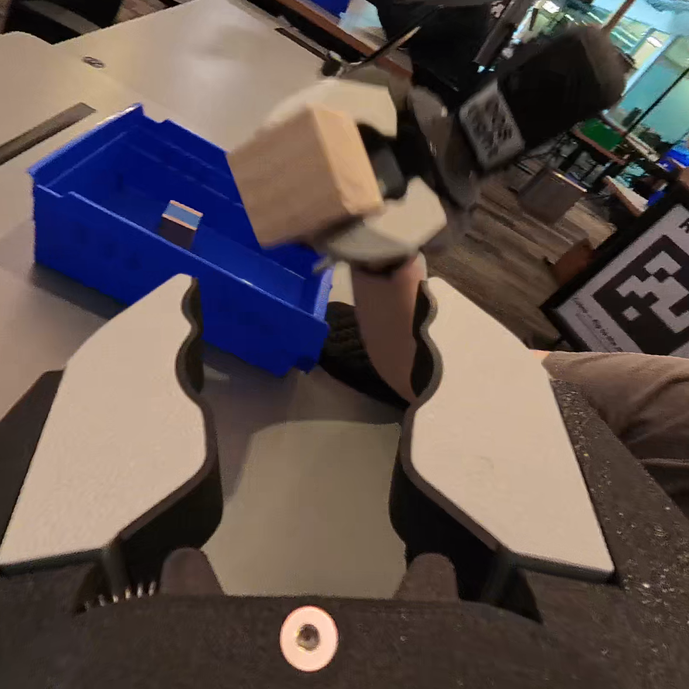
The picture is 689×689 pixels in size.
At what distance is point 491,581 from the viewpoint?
2.69 inches

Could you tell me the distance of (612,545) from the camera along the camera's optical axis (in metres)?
0.068

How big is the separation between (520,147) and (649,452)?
28.5 cm

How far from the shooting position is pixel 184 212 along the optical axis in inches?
20.28

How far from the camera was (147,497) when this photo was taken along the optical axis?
0.221 ft

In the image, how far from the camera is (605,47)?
0.212 meters

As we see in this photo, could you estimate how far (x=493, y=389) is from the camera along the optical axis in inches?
3.60

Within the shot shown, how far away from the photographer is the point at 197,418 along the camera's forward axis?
0.263 feet

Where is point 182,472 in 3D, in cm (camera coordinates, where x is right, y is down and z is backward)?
(-2.5, 1.9, -7.1)

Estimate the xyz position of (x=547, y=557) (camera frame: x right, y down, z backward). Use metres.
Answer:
(0.026, 0.027, -0.066)

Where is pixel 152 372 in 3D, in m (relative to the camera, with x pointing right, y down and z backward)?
(-0.037, 0.005, -0.089)

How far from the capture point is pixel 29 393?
82 millimetres

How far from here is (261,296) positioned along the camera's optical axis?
414 millimetres
